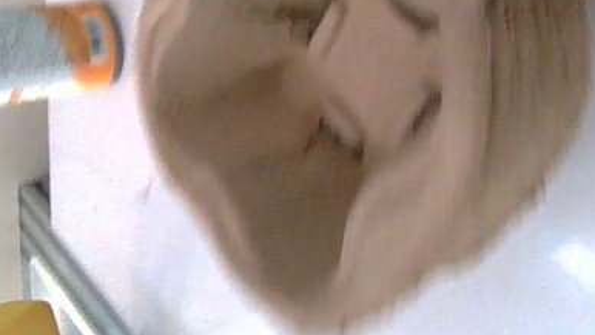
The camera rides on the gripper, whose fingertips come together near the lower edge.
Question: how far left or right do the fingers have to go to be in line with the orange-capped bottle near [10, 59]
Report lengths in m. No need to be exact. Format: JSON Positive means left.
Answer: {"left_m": 0.17}

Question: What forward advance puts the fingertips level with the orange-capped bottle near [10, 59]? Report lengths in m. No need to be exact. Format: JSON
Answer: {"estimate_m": 0.23}

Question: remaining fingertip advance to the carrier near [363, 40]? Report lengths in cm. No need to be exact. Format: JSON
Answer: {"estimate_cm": 9}

